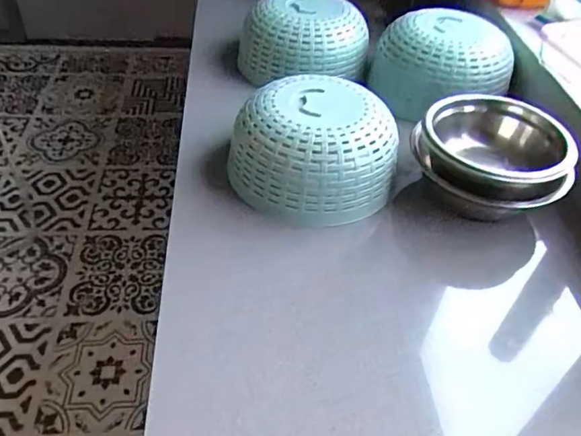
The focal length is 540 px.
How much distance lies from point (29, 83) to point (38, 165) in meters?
0.669

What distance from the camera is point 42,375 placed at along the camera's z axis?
4.670ft

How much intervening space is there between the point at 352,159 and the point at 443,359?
615mm

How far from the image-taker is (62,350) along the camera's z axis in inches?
58.34

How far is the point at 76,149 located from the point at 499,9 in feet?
5.579

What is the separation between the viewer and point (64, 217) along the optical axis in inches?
72.57

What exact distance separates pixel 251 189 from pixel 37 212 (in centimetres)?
141.8

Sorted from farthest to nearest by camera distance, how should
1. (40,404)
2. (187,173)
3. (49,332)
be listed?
1. (49,332)
2. (40,404)
3. (187,173)

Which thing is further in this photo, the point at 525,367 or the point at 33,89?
the point at 33,89

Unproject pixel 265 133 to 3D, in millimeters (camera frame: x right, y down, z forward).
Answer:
(-32, -108, 685)

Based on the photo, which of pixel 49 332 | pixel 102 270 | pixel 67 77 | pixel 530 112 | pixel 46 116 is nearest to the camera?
pixel 530 112

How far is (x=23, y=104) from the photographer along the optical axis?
2.378m

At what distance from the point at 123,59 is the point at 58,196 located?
103.5cm

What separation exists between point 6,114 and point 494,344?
207.2cm

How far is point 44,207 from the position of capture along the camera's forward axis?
73.74 inches

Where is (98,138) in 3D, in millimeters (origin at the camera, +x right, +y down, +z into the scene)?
(-786, -324, 2197)

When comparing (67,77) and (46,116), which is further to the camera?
(67,77)

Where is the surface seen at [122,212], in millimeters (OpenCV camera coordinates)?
(-592, -18, 1892)

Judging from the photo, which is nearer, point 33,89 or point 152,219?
point 152,219

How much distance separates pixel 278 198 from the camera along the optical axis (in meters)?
0.693

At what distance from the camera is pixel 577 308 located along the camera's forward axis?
926mm

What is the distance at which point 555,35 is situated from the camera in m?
0.826

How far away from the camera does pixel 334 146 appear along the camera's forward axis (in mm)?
671
